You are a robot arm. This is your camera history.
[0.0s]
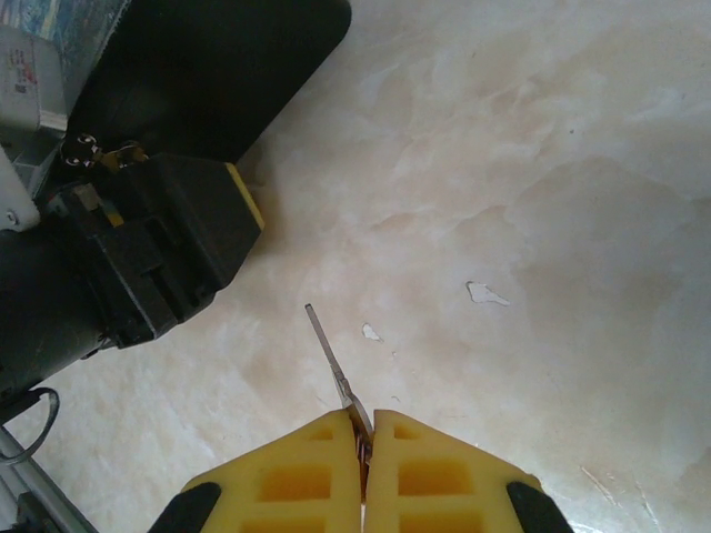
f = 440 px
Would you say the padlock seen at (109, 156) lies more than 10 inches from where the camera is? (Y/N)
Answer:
N
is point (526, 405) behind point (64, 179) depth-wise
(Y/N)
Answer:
N
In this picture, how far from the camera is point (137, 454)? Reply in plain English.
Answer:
12.4 inches.
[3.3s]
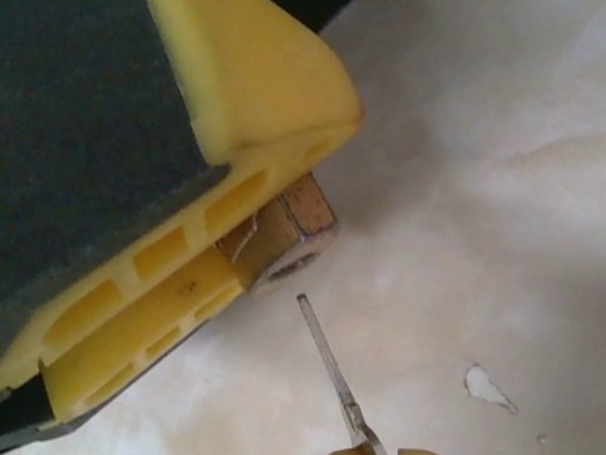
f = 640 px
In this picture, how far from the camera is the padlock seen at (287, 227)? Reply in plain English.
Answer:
It's 3.9 inches away.
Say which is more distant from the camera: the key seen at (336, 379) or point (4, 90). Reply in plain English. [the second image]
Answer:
The key seen at (336, 379) is more distant.
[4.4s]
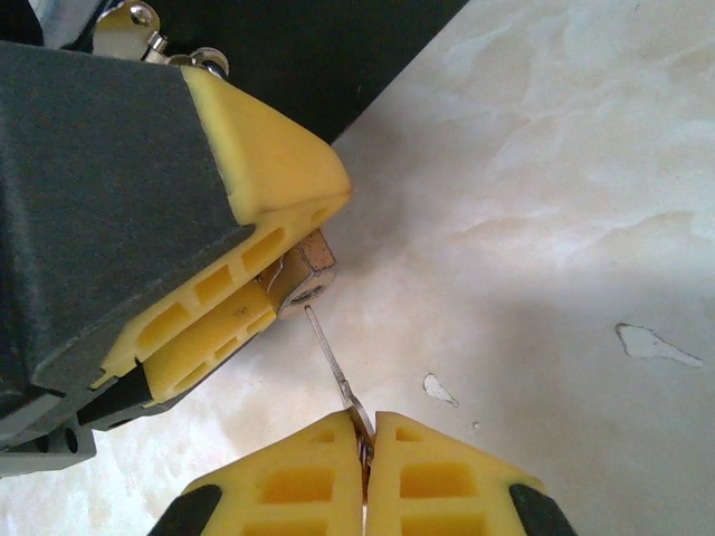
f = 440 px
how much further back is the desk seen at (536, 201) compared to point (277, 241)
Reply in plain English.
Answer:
Around 1.1 inches deeper.
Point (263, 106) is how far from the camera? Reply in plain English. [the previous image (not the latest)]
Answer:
The depth is 3.1 inches.
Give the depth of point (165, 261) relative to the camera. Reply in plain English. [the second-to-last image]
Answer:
Looks like 3.3 inches.
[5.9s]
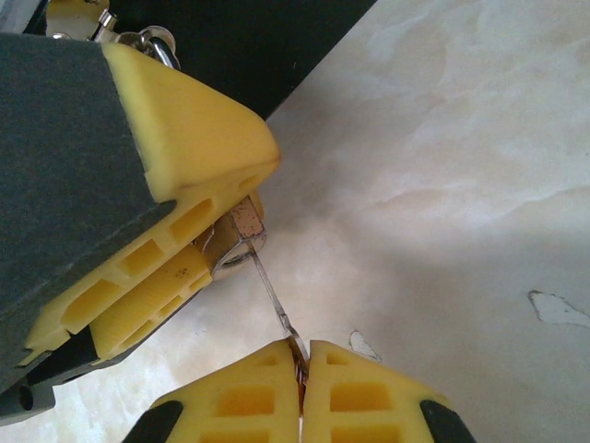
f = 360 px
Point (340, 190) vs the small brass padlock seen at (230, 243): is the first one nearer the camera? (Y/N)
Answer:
N
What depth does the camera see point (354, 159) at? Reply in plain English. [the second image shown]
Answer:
Its depth is about 6.0 inches.
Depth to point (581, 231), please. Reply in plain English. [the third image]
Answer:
Close to 4.3 inches.
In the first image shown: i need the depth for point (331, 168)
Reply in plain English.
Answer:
Estimated at 8.0 inches.
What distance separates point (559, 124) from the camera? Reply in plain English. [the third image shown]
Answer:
Estimated at 4.7 inches.
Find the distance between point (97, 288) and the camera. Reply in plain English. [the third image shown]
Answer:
About 2.3 inches.
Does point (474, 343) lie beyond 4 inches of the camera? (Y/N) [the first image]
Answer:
Y
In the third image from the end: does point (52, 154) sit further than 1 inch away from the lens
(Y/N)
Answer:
Y
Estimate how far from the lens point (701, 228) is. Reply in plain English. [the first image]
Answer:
4.5 inches.
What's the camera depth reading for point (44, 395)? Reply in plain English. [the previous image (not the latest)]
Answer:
Point (44, 395) sits about 2.4 inches away.
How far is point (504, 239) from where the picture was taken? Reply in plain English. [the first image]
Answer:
Roughly 5.8 inches.
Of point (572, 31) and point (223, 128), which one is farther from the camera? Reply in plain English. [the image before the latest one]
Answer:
Point (572, 31) is further away.
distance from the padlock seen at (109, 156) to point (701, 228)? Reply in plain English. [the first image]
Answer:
About 8.4 inches, straight-line.
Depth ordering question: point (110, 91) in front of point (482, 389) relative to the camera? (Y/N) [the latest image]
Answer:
Y
